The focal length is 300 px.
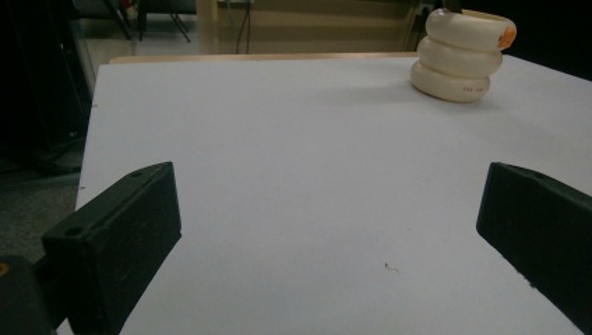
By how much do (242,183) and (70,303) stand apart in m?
0.159

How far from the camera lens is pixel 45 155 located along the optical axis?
1184mm

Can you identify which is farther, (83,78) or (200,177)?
(83,78)

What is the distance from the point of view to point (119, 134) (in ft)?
0.823

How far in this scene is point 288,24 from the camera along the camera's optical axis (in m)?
1.590

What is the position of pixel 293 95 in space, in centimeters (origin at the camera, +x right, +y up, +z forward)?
(-0.2, 8.5, 35.8)

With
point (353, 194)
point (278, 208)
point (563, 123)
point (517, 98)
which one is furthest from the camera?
point (517, 98)

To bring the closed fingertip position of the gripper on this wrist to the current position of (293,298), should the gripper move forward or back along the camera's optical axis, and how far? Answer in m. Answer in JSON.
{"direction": "forward", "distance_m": 0.035}

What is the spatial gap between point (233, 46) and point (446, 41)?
1.368 m

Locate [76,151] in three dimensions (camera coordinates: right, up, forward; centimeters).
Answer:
(-92.6, 6.9, 126.6)

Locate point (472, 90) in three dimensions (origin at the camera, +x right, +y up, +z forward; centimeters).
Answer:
(22.3, 9.8, 38.0)

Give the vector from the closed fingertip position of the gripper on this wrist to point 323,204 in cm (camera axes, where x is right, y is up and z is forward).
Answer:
(0.9, -1.8, 9.3)

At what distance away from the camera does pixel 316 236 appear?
7.20 inches

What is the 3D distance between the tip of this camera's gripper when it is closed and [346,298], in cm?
7.1

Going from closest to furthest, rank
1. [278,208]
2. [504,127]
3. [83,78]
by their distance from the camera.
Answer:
1. [278,208]
2. [504,127]
3. [83,78]

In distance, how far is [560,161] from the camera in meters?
0.300

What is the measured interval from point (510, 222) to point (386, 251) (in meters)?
0.102

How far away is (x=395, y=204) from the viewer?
0.216m

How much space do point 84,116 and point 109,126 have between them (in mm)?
1232

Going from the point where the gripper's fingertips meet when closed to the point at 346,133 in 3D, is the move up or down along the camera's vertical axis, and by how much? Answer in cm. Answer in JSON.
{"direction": "up", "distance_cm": 4.1}

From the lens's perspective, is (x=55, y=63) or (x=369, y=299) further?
(x=55, y=63)

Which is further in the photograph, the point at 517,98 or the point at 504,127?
the point at 517,98

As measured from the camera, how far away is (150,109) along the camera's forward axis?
0.962ft

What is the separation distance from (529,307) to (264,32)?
1.633 meters

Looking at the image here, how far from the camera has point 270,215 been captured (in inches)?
7.57

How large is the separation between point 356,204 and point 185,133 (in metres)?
0.158

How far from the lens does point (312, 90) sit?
14.99 inches
